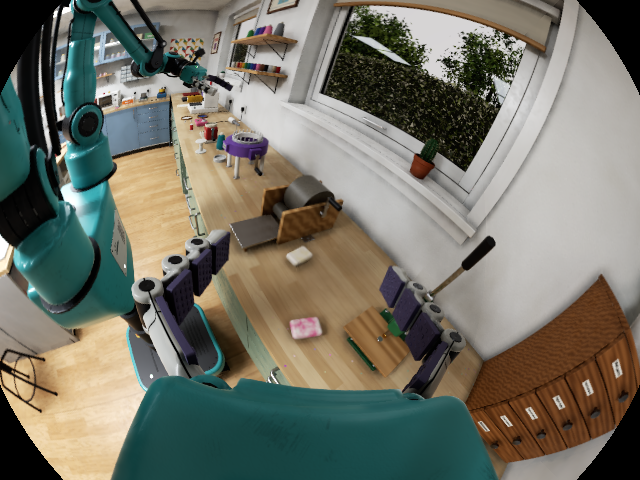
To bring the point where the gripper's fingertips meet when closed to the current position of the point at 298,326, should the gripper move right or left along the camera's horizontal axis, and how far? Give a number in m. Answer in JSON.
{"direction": "left", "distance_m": 0.052}

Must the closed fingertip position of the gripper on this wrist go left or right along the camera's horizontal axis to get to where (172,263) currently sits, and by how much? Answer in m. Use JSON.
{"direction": "left", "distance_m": 0.063}

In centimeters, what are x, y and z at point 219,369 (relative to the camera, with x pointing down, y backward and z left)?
(69.1, -89.4, 53.6)

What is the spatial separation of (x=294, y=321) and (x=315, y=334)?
0.229 ft

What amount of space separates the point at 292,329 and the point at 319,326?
0.08 metres

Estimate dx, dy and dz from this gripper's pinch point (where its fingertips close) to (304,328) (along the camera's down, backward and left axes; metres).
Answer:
(0.231, -0.407, 0.036)

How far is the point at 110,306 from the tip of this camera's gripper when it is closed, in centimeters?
47.3

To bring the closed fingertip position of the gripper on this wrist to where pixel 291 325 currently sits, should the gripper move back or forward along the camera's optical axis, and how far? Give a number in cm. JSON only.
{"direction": "forward", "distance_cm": 40.8}

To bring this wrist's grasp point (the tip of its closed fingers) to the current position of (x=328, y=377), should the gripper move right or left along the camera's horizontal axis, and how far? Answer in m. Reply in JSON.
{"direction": "right", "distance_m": 0.031}

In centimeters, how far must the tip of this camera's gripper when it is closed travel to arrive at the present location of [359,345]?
50.1

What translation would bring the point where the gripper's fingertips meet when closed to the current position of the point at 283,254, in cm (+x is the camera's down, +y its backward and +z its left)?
(3.6, -60.9, 12.5)

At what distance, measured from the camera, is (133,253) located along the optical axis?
135.6cm

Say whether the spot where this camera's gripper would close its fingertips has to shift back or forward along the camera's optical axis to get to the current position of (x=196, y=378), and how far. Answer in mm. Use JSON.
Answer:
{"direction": "back", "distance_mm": 106}

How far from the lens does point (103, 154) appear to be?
311mm

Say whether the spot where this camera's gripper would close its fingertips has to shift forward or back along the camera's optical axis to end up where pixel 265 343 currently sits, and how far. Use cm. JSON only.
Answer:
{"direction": "forward", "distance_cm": 36.7}

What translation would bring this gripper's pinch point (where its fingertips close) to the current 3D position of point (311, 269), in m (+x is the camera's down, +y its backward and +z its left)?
(0.088, -0.597, 0.023)

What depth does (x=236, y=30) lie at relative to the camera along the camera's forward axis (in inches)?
66.48

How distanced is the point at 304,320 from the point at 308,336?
0.05 meters

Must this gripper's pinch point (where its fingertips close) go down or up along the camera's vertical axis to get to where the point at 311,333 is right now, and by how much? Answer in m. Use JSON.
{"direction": "down", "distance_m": 0.244}

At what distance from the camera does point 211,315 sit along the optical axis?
1291 millimetres
